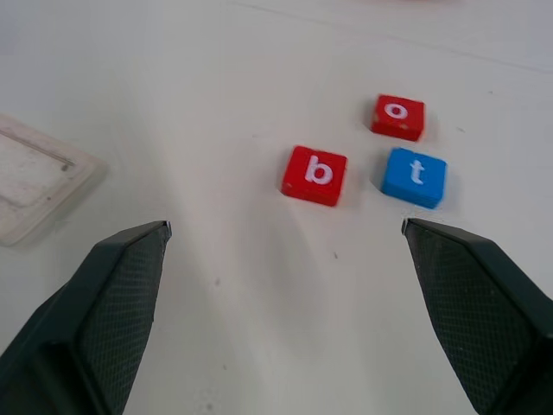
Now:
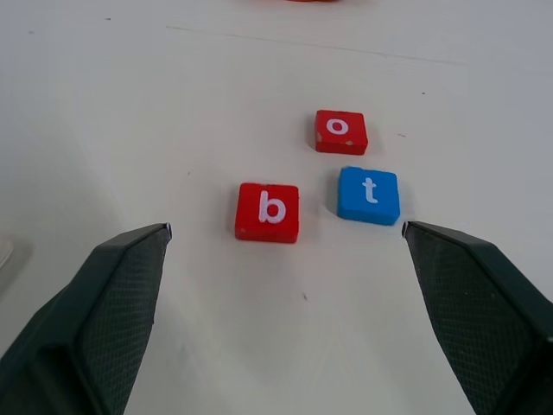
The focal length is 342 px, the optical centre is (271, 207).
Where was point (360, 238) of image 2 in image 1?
[399, 214]
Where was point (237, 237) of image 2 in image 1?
[282, 192]
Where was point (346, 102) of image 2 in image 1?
[411, 91]
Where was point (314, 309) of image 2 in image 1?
[342, 268]
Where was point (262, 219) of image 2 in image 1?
[308, 178]
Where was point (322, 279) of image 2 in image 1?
[355, 243]
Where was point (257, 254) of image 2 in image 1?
[298, 211]
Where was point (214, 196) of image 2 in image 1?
[269, 155]
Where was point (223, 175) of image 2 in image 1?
[280, 138]
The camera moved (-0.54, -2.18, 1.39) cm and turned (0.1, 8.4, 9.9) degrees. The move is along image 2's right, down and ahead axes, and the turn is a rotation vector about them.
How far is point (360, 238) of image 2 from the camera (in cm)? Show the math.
Match in image 1: (399, 214)
Lens distortion: small
Corrected for the turn = (399, 214) rotated by (-0.1, -8.4, -9.9) degrees = (344, 197)
Parallax in y = 197 - 238 = -41 px
Pixels from centre = 197 - 207 = -10 px
Depth = (focal length · move down - pixels from centre · move ahead) / parallax = (342 · (-2.18) - (-10) · 1.39) / (-41) = (-745.56 - (-13.9)) / (-41) = -731.66 / (-41) = 17.8 cm
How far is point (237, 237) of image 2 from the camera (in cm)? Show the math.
Match in image 1: (282, 192)
Lens distortion: small
Corrected for the turn = (282, 192) rotated by (-0.1, -8.4, -9.9) degrees = (229, 195)
Parallax in y = 195 - 237 = -42 px
Pixels from centre = 195 - 207 = -12 px
Depth = (focal length · move down - pixels from centre · move ahead) / parallax = (342 · (-2.18) - (-12) · 1.39) / (-42) = (-745.56 - (-16.68)) / (-42) = -728.88 / (-42) = 17.4 cm
